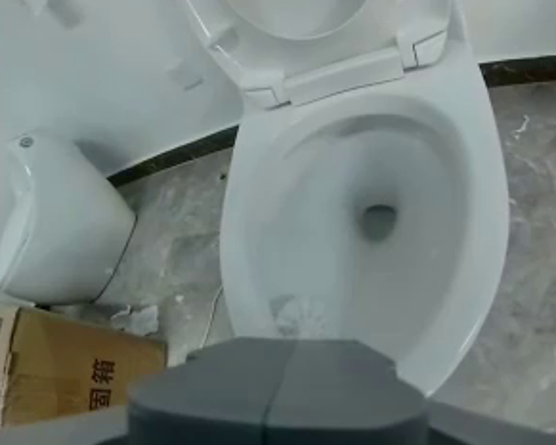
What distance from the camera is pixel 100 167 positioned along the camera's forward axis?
4.695 feet

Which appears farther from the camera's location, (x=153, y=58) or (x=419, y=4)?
(x=153, y=58)

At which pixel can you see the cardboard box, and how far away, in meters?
[41,377], 0.493 meters

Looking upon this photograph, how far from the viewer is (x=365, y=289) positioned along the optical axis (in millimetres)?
475

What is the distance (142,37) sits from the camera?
78.3 centimetres

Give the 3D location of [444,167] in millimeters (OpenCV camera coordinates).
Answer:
(249, -87, 396)

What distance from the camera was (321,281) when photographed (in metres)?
0.437

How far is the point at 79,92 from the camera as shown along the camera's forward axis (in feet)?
3.226

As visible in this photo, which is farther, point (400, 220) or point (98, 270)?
point (98, 270)

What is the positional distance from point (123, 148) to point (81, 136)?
218 millimetres

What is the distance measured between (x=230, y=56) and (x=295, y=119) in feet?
0.469

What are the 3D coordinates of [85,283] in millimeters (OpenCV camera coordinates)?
(-836, 252, 1096)

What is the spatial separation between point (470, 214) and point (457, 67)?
0.234m

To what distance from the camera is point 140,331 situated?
948mm

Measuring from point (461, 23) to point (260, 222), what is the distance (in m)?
0.419

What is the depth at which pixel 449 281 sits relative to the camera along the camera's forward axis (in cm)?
23.3

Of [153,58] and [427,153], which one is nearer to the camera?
[427,153]

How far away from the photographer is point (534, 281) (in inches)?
18.65
